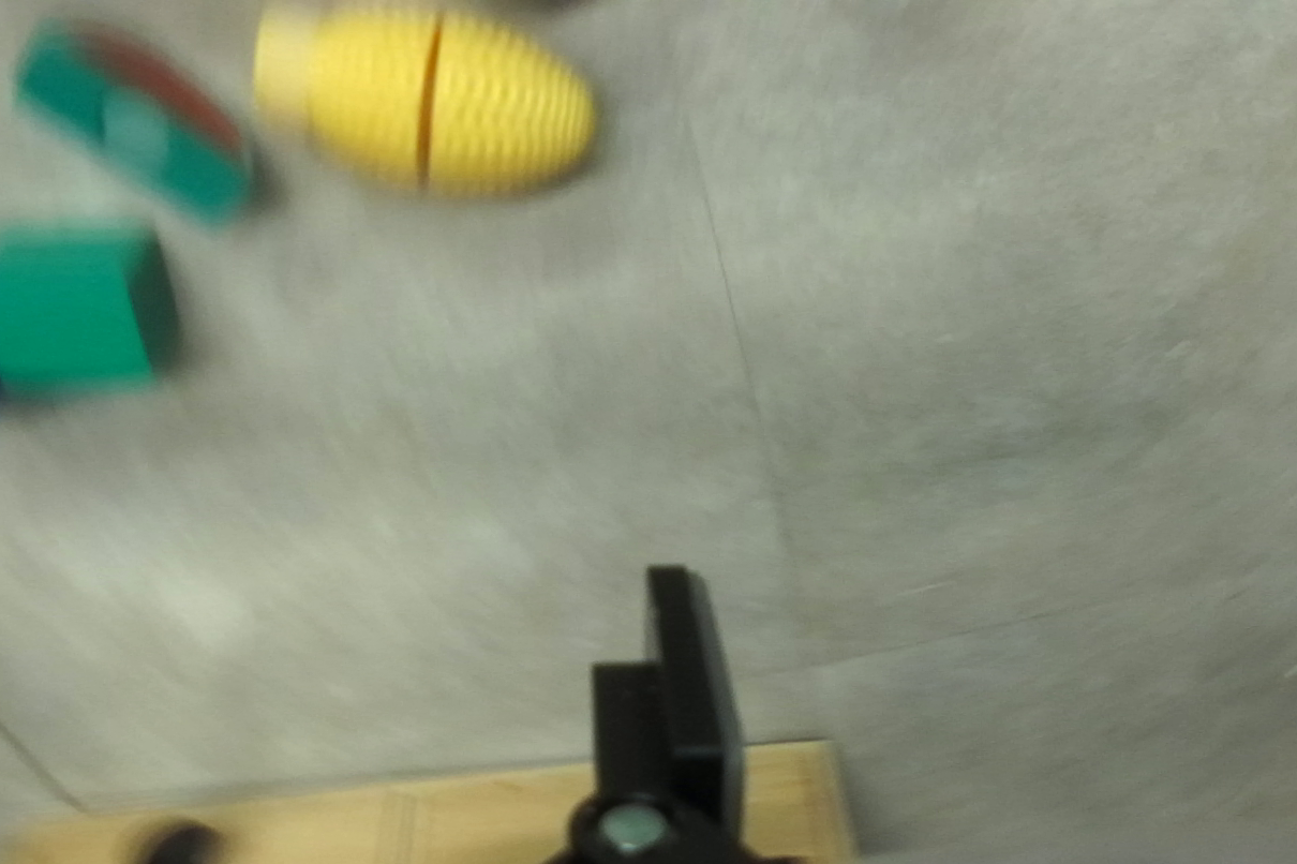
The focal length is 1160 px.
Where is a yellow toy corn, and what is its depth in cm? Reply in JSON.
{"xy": [427, 94], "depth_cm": 25.7}
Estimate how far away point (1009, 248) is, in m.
0.328
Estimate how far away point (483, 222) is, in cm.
31.7
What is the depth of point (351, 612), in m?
0.421
